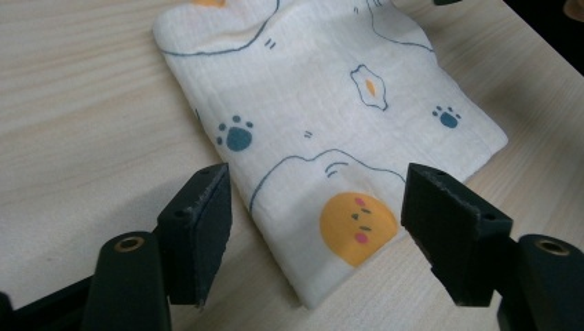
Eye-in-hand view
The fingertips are 2.4 cm off the table.
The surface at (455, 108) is 1.6 cm above the table.
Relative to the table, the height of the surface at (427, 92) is 1.5 cm.
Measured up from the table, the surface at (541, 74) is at 0.0 cm.
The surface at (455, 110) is 1.6 cm above the table.
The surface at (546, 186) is 0.0 cm above the table.
